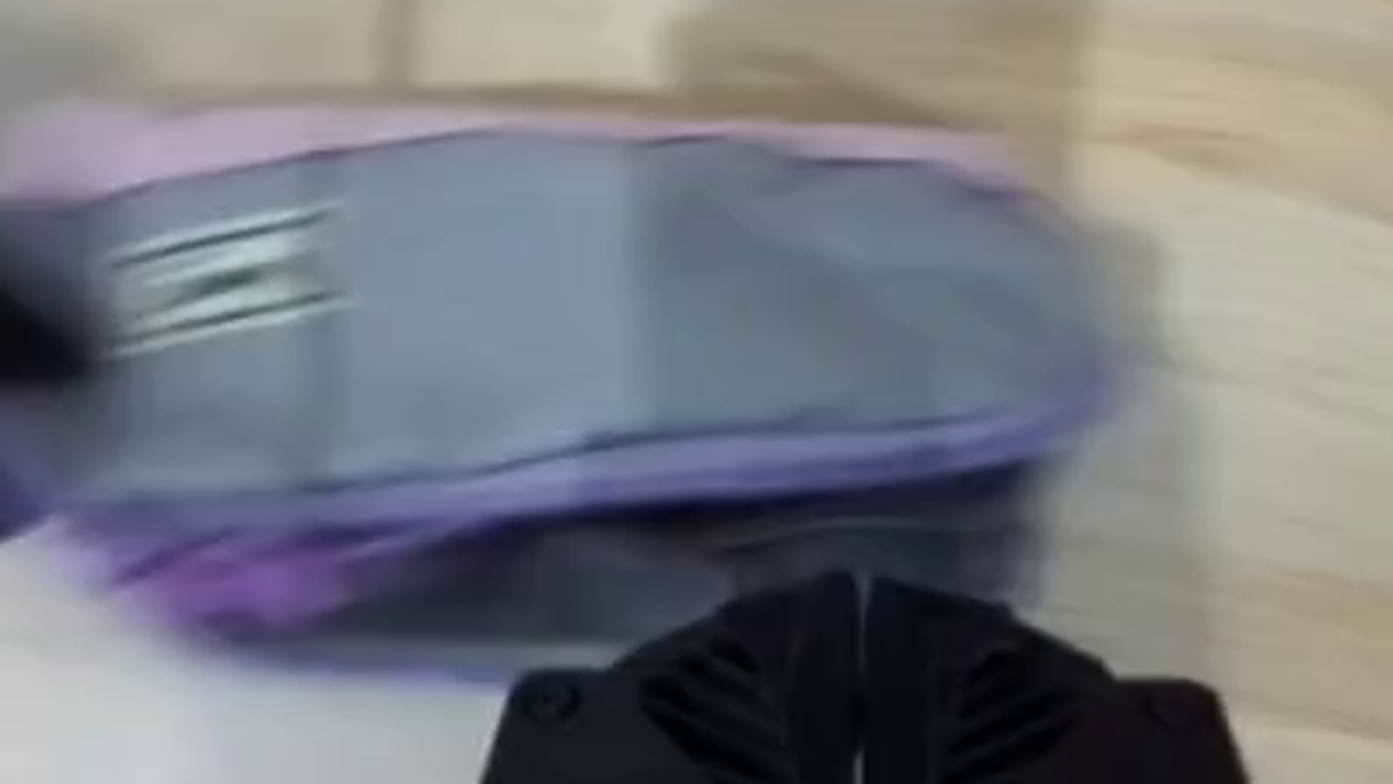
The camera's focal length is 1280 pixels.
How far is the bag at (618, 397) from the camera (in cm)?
22.5
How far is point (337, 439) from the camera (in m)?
0.217
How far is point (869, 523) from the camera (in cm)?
22.8
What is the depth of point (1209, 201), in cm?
29.1
